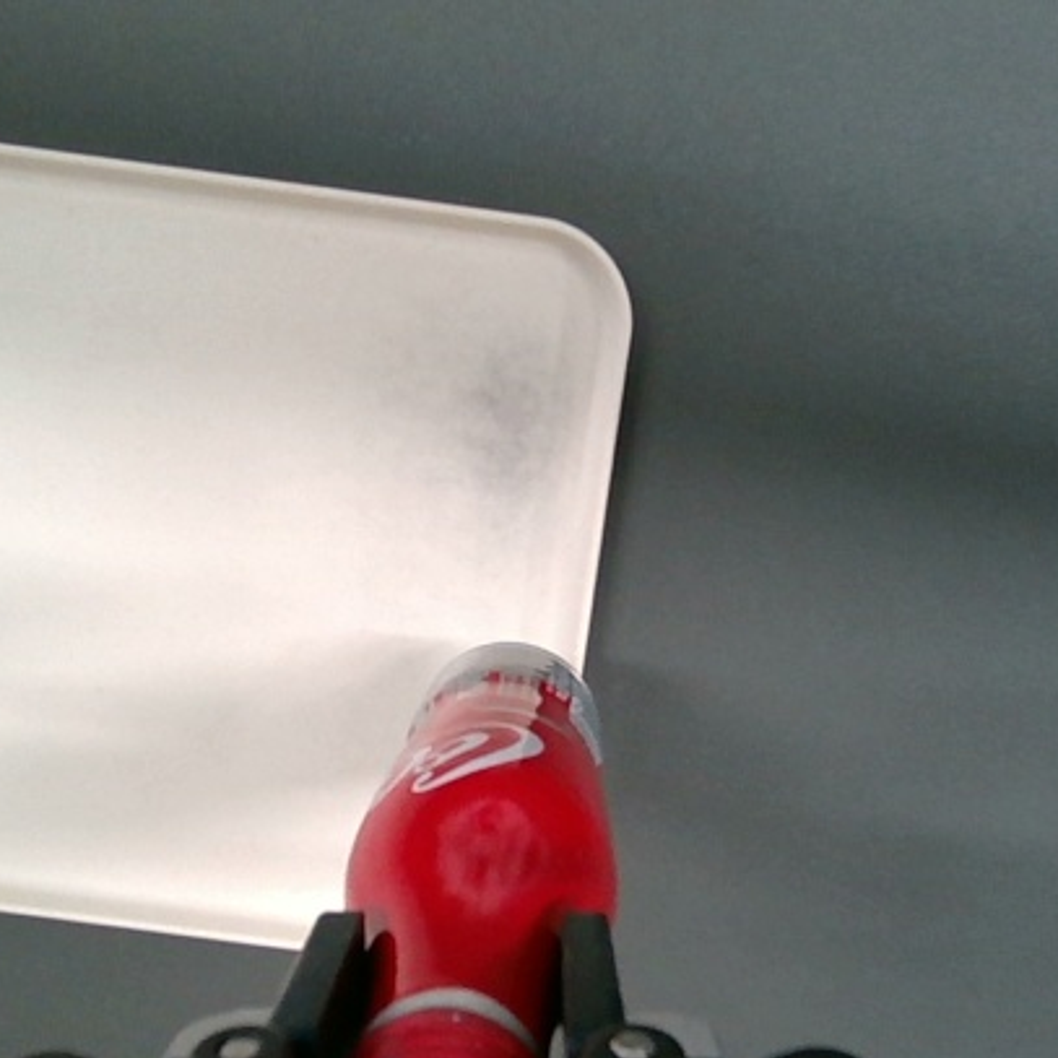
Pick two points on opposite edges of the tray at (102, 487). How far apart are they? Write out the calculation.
Actual size ≈ 27.1 cm
Edge pixels: (59, 917), (155, 167)
Size in the image = √((155 − 59)² + (917 − 167)²) = 756 px
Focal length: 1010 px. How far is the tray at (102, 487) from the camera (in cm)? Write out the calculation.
Depth = focal length × actual size ÷ size in the image = 1010 × 27.1 ÷ 756 = 36.2 cm
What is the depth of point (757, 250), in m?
0.345
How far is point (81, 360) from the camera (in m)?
0.347
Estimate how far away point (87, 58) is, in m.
0.335
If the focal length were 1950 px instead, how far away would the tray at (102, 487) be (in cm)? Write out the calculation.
Depth = focal length × actual size ÷ size in the image = 1950 × 27.1 ÷ 756 = 69.9 cm
